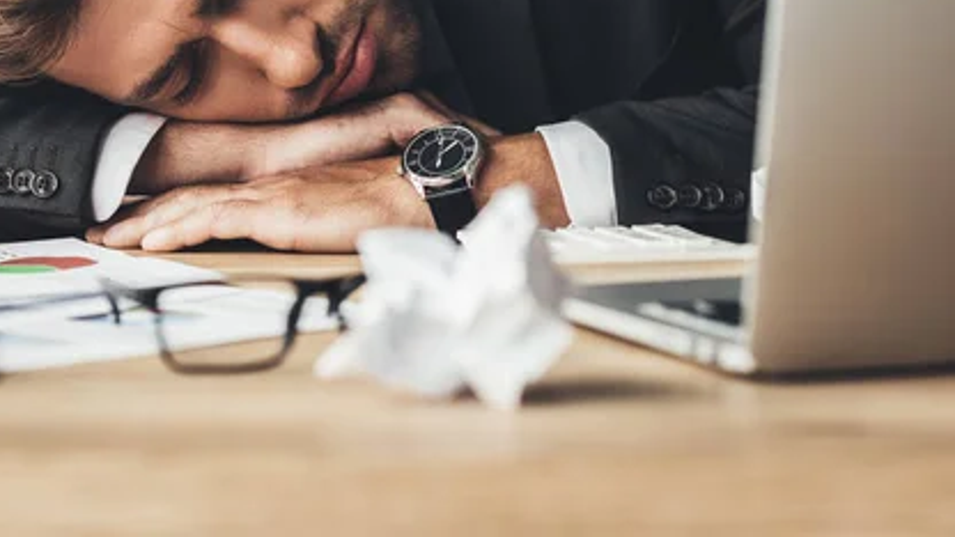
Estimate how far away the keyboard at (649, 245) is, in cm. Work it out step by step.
Endpoints: (551, 250), (750, 245)
True span ≈ 12.4 cm
Span in pixels = √((750 - 551)² + (250 - 245)²) = 199 px
Focal length ≈ 1940 px
Distance = focal length × true span / span in pixels = 1940 × 12.4 / 199 = 120.9 cm
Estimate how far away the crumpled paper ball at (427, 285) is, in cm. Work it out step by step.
Endpoints: (323, 351), (566, 351)
True span ≈ 8.9 cm
Span in pixels = 566 - 323 = 243 px
Distance = focal length × true span / span in pixels = 1940 × 8.9 / 243 = 71.1 cm
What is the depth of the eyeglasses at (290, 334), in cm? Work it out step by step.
Endpoints: (106, 291), (365, 280)
True span ≈ 12.1 cm
Span in pixels = √((365 - 106)² + (291 - 280)²) = 259 px
Distance = focal length × true span / span in pixels = 1940 × 12.1 / 259 = 90.6 cm
